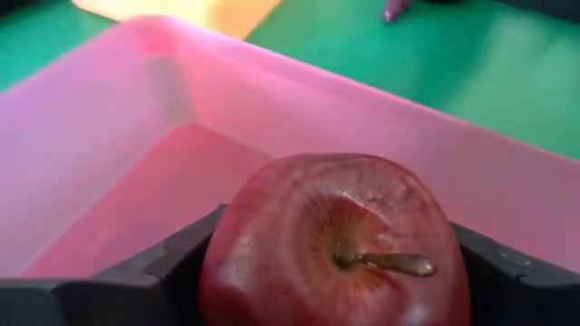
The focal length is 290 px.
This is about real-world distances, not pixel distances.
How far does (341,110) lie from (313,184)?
78 millimetres

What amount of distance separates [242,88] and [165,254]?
11.0 centimetres

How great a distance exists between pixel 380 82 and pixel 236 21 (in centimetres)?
12.7

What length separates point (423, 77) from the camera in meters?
0.250

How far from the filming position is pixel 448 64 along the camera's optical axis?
0.265 m

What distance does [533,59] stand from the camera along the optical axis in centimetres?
28.2

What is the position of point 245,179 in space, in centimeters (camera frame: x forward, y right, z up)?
(17.3, -2.8, -0.8)

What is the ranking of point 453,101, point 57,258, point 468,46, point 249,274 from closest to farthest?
point 249,274
point 57,258
point 453,101
point 468,46

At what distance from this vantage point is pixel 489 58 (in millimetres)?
277

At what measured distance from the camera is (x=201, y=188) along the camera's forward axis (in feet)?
0.552

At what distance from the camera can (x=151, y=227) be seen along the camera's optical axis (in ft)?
0.502

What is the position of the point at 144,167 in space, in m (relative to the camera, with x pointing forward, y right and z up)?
(0.174, -0.088, 0.000)

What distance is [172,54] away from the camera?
15.7 cm

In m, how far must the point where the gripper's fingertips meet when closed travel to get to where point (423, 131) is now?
0.062

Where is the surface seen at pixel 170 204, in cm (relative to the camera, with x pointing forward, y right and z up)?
(16.1, -6.7, -2.1)

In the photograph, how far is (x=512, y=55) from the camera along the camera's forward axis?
0.930ft

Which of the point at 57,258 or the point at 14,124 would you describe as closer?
the point at 14,124

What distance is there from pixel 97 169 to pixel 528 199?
0.681 ft

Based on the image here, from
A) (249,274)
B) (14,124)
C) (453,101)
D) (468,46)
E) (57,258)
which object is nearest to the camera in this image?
(249,274)

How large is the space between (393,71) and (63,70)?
0.746 feet

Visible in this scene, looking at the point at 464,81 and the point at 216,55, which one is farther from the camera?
the point at 464,81

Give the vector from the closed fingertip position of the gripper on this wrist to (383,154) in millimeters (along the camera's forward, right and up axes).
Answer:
(38, 36, 25)

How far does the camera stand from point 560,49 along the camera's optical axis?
297mm

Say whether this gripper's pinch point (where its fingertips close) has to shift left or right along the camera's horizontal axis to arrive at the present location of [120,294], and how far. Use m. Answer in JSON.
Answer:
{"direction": "left", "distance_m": 0.037}

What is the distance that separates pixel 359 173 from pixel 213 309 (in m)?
0.046

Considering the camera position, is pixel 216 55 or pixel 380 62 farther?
pixel 380 62

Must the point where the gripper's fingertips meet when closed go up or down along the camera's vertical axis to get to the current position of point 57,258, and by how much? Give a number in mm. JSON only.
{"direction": "down", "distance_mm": 26}
